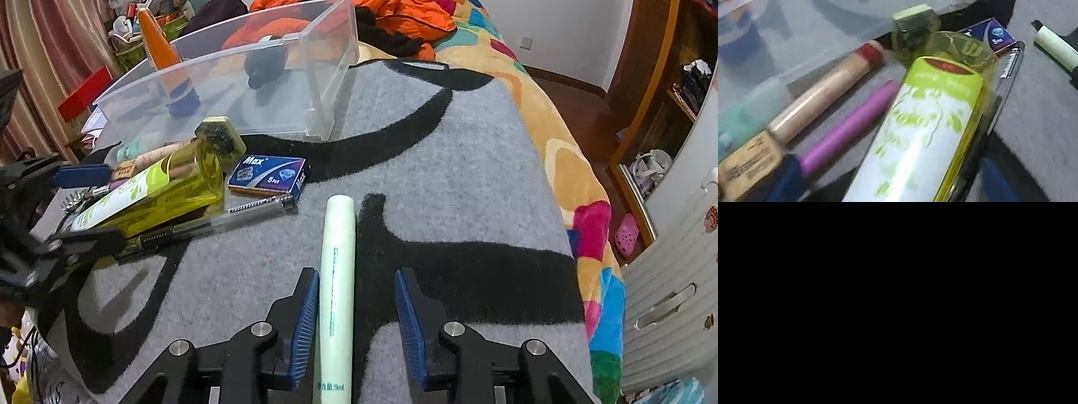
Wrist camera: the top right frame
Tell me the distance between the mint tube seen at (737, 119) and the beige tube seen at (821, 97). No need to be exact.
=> approximately 2in
